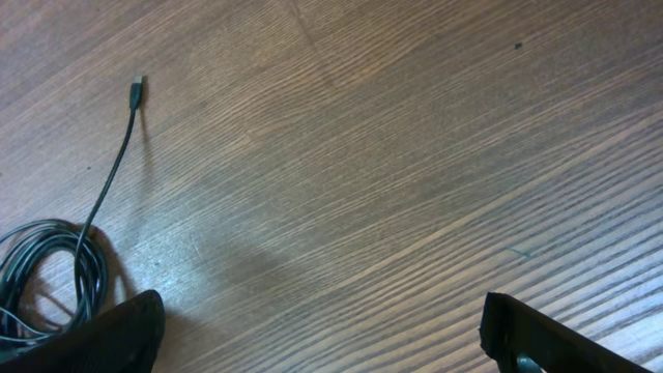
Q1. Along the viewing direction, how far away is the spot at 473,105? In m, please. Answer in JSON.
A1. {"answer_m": 0.233}

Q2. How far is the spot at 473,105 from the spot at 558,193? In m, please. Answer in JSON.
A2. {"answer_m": 0.080}

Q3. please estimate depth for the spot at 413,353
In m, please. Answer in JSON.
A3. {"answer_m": 0.226}

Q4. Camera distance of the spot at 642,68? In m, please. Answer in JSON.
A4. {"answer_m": 0.217}

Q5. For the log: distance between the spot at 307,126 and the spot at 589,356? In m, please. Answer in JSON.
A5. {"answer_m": 0.215}

